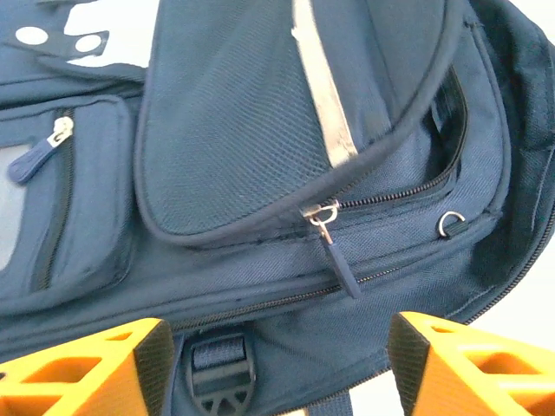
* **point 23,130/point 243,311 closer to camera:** Point 243,311.
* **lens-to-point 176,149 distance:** 0.161 m.
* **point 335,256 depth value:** 0.132 m.
